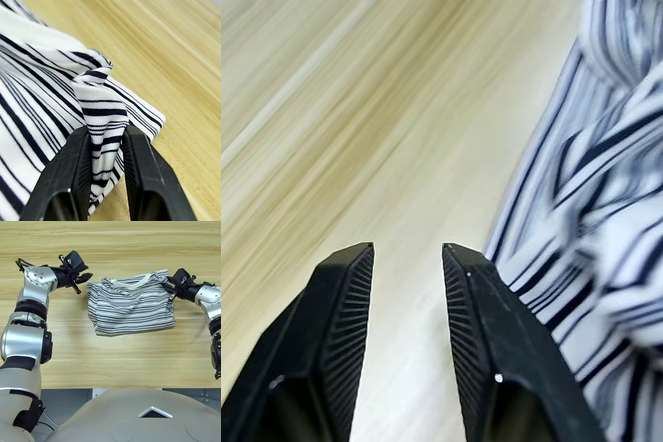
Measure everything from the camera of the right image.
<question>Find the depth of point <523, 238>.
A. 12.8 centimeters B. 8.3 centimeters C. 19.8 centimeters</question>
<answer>A</answer>
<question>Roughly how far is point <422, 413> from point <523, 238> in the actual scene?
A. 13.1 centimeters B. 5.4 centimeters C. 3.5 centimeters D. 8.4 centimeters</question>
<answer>D</answer>
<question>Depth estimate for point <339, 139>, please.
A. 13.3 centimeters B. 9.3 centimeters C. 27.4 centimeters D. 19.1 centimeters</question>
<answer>D</answer>
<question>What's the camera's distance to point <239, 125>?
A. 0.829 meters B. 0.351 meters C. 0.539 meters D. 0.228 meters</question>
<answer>D</answer>
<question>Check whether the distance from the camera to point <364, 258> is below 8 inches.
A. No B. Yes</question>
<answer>B</answer>
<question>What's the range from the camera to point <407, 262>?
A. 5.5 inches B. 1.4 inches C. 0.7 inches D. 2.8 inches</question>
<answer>A</answer>
